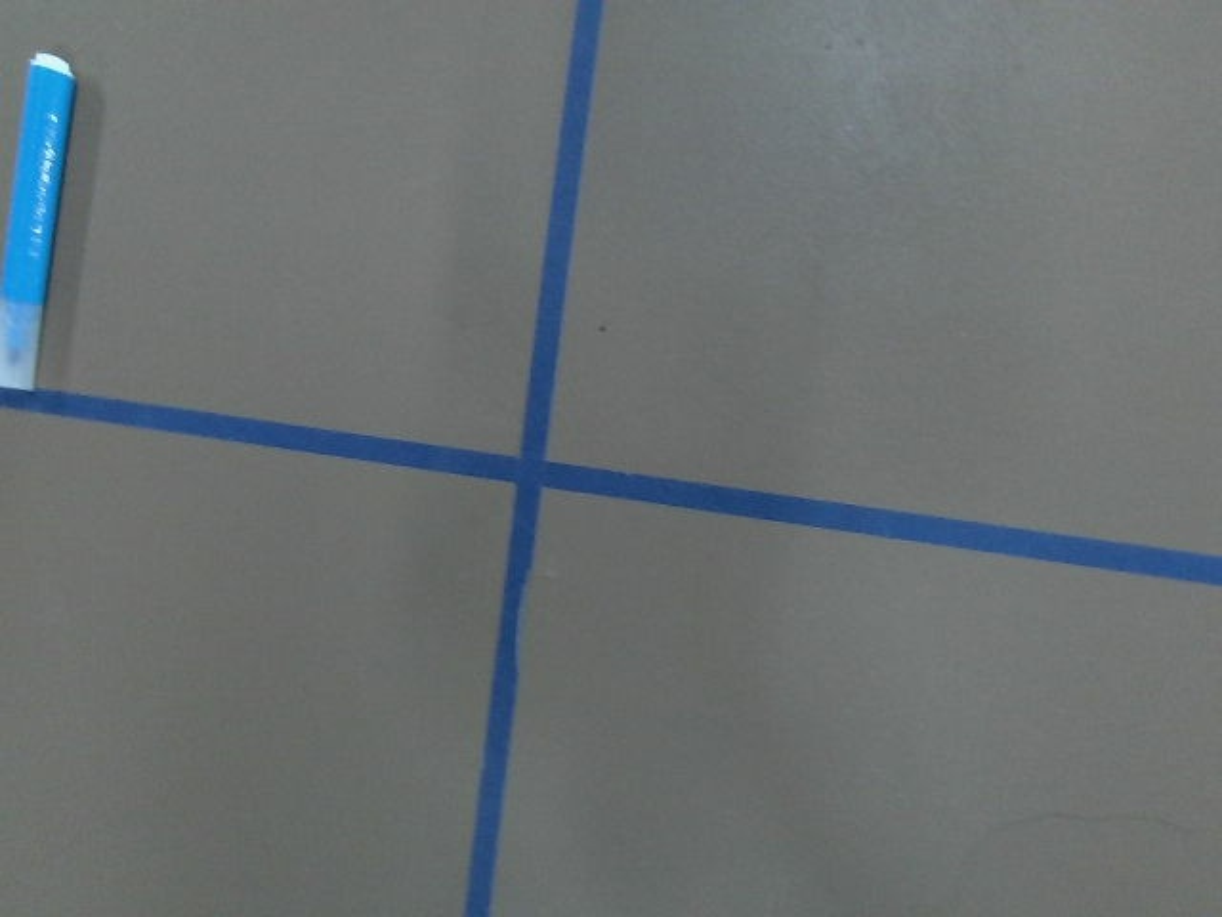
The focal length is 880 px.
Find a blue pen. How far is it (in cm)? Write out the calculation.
Location: (48, 86)
Edge pixels: (8, 387), (55, 56)
Span in the image = sqrt((55 - 8)**2 + (387 - 56)**2) = 334 px
True span ~ 13.4 cm
Distance from the camera = focal length * true span / span in the image = 880 * 13.4 / 334 = 35.3 cm
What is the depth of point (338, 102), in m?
0.35
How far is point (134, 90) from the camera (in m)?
0.36
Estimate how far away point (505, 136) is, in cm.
33.8
